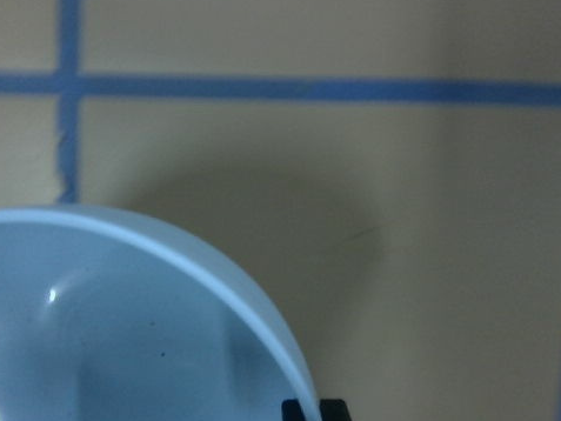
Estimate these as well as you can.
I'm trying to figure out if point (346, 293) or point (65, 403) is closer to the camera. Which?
point (65, 403)

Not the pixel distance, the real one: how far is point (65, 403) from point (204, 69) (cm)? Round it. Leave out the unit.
14

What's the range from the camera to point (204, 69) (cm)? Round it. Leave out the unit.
24

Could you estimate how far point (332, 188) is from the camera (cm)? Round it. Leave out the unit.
25

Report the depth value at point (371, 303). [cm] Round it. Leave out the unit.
25

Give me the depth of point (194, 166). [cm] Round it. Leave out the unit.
24

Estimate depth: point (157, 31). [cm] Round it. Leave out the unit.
24

